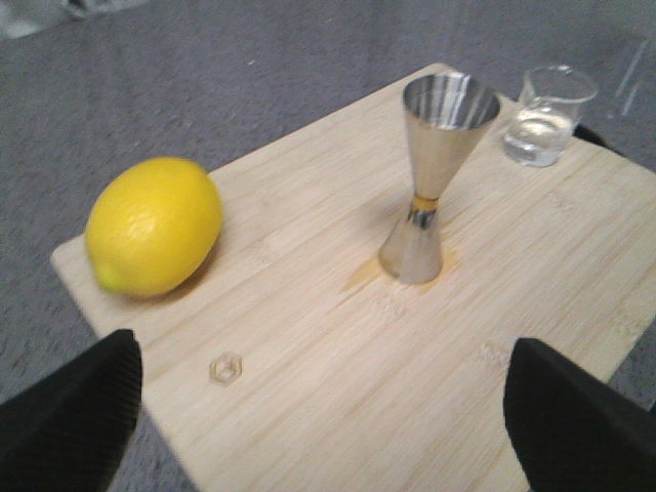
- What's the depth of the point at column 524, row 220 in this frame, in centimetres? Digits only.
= 35.1
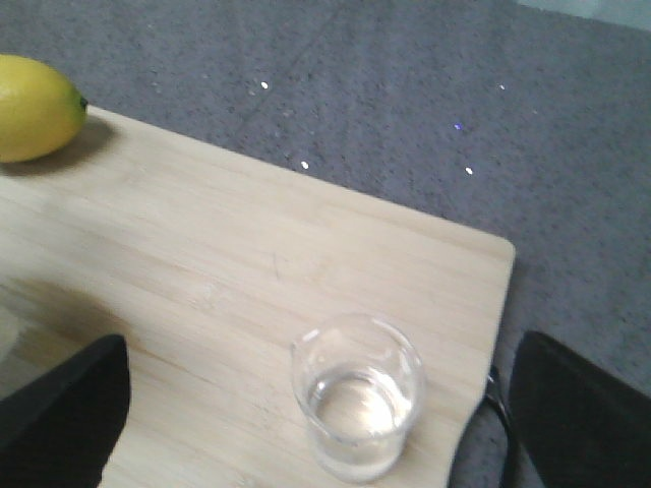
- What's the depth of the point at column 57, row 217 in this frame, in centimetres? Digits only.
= 30.4
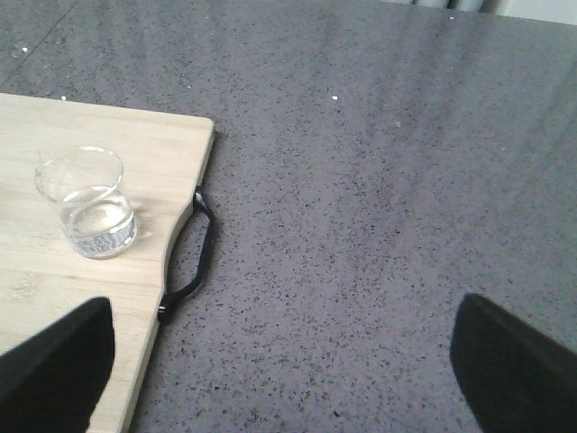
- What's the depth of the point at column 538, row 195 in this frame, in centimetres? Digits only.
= 40.2
